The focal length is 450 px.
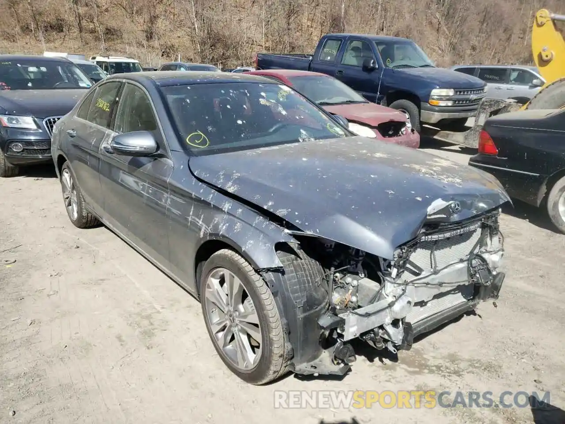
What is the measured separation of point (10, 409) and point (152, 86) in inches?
97.3

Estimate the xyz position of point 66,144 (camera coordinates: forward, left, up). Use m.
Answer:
(4.97, 2.40, 0.75)

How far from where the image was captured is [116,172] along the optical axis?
3902 millimetres

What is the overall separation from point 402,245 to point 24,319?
2965 mm

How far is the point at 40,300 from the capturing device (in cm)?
379

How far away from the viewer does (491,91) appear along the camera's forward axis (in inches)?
584

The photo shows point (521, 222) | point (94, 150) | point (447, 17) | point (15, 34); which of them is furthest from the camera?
point (447, 17)

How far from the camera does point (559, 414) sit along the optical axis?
2607 millimetres

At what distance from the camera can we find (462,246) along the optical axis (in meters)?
2.93

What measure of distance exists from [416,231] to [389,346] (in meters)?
0.70

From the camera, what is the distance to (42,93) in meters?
7.64

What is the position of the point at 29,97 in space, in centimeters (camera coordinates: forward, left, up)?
(738, 417, 189)

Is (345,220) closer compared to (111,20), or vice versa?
(345,220)

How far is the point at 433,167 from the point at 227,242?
59.8 inches

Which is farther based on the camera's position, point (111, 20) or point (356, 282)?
point (111, 20)

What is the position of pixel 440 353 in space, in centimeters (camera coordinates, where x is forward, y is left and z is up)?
(312, -110, -98)

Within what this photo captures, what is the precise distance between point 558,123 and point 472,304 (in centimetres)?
298

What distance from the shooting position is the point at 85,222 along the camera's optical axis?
16.8 feet

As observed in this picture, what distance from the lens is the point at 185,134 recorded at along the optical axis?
3.32 metres

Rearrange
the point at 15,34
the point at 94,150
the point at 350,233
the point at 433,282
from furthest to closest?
1. the point at 15,34
2. the point at 94,150
3. the point at 433,282
4. the point at 350,233

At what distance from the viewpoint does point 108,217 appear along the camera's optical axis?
4.32 m

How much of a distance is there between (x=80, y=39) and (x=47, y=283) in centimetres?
3134

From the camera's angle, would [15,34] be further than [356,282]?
Yes
